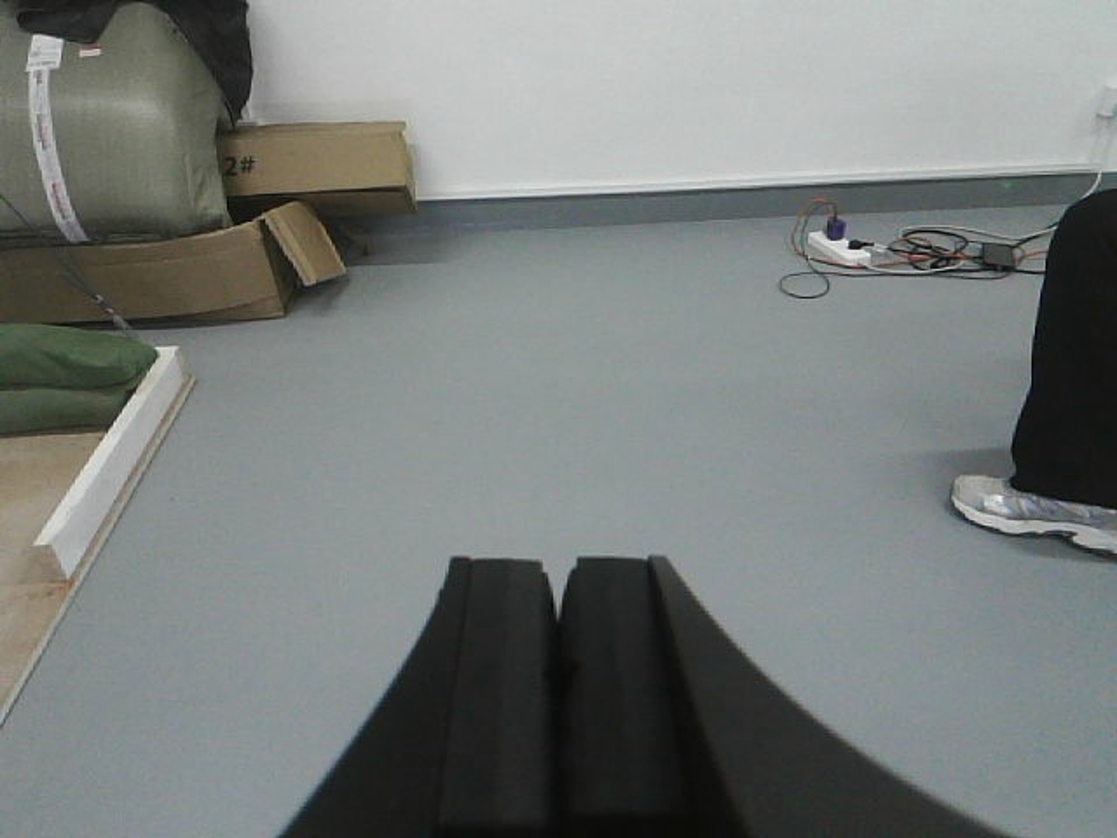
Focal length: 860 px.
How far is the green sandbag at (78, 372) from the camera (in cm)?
176.4
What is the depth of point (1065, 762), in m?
1.11
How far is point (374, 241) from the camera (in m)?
2.68
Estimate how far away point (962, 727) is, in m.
1.16
